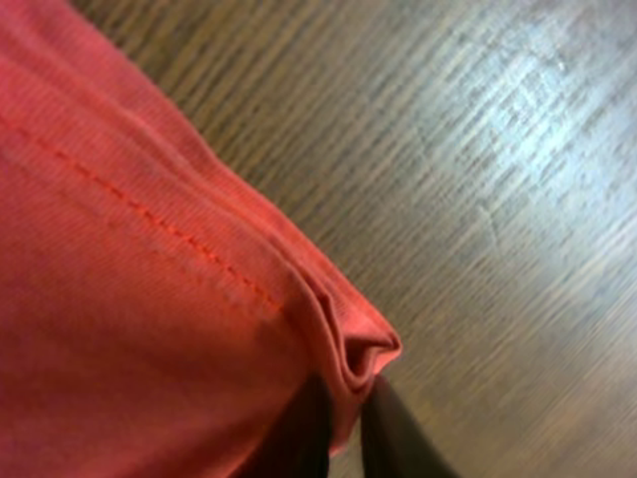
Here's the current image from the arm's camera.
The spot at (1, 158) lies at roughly 0.072 meters from the camera.
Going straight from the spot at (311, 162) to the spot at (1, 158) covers 0.051 meters.
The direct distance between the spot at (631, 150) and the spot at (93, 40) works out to 0.118 meters.
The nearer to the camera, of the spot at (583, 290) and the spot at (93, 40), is the spot at (93, 40).
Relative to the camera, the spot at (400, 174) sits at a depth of 0.090 meters.
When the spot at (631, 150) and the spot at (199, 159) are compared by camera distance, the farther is the spot at (631, 150).
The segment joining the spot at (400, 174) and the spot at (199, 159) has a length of 0.040 meters.
